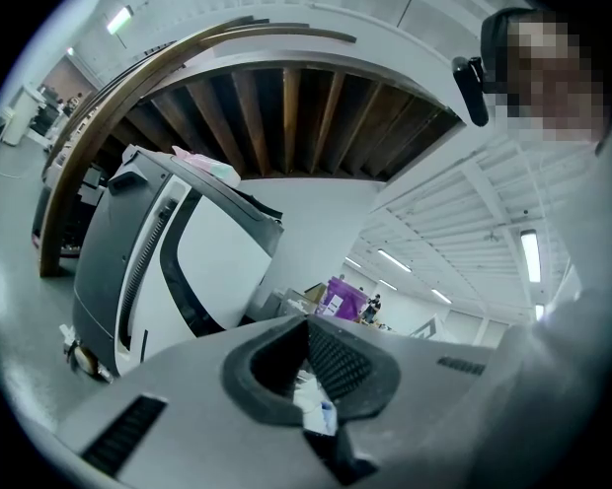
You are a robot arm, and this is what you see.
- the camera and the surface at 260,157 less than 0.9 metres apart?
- no
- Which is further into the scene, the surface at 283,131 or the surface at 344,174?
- The surface at 344,174 lies farther out.
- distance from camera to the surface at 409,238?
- Estimated at 2.86 metres.
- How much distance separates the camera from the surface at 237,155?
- Approximately 1.29 metres.
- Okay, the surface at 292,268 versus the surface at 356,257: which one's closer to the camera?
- That's the surface at 292,268.
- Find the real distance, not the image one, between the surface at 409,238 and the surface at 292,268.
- It's about 2.69 metres.
